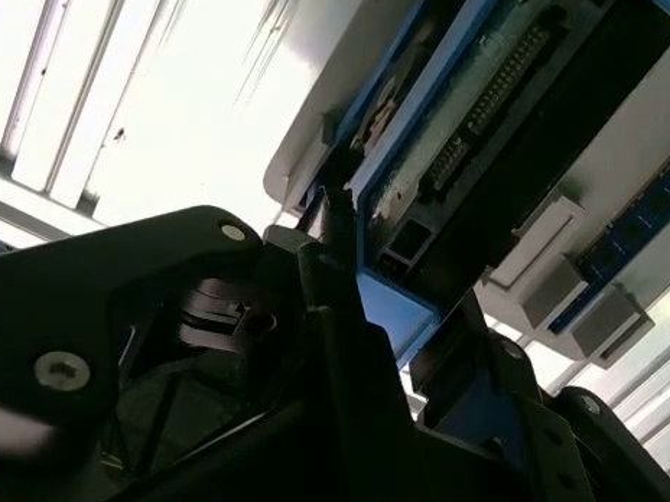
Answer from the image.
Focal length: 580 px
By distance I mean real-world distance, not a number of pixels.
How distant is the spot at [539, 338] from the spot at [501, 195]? 8.9 inches
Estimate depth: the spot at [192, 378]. 52.9 inches
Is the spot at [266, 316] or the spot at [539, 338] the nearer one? The spot at [266, 316]
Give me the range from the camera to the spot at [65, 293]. 3.0 inches
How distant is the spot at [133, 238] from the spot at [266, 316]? 1.1 inches
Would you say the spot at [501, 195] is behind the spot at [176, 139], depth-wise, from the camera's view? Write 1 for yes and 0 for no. 0
